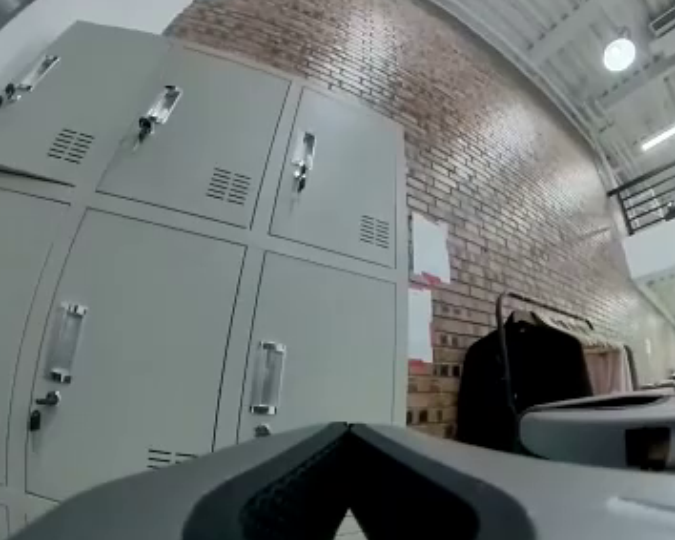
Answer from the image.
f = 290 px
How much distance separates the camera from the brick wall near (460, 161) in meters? Estimated at 1.56 m.
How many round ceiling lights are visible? Just one
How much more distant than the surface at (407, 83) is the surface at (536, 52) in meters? About 1.57 m further away.
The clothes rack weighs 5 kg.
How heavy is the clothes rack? 5 kg
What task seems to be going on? The gripper is in front of some closed lockers, perhaps to open one, but the exact task isn't clear.
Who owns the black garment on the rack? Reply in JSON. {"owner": null, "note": "can't tell from the photo"}
